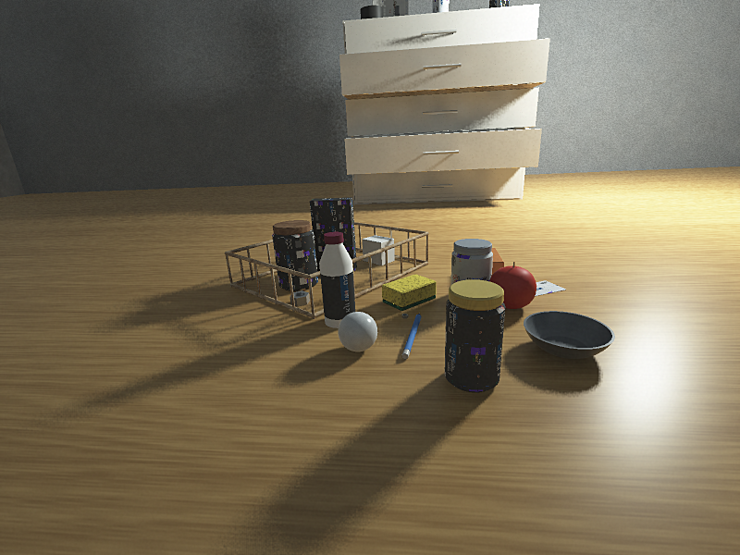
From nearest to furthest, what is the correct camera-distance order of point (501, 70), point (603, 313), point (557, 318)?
point (557, 318) < point (603, 313) < point (501, 70)

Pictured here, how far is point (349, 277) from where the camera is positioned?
1.967 ft

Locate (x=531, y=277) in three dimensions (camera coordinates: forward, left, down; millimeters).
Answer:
(626, -267, 1)

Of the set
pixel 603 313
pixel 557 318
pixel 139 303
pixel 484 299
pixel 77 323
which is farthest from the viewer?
pixel 139 303

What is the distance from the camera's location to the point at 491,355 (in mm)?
426

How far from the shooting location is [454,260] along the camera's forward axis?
67.6 cm

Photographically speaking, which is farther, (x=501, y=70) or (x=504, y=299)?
(x=501, y=70)

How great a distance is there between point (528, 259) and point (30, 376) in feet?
3.119

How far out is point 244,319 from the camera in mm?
667

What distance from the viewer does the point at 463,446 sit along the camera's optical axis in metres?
0.370

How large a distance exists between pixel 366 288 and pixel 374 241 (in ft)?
0.558

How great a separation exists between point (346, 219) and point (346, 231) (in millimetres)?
27

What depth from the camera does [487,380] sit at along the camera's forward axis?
43.6 centimetres

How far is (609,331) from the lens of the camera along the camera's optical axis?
0.506m

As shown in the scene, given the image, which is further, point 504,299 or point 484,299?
point 504,299

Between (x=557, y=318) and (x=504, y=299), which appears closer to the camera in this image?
(x=557, y=318)

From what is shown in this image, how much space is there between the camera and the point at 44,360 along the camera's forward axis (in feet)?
1.857

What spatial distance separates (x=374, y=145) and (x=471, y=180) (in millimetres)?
493

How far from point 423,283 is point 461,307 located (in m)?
0.278

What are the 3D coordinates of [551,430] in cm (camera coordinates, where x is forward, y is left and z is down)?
(38.4, -18.4, 15.5)

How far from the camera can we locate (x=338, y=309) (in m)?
0.607

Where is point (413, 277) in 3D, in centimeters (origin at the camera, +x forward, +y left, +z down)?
(72.3, -8.2, 0.1)

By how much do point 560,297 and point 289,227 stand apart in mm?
526
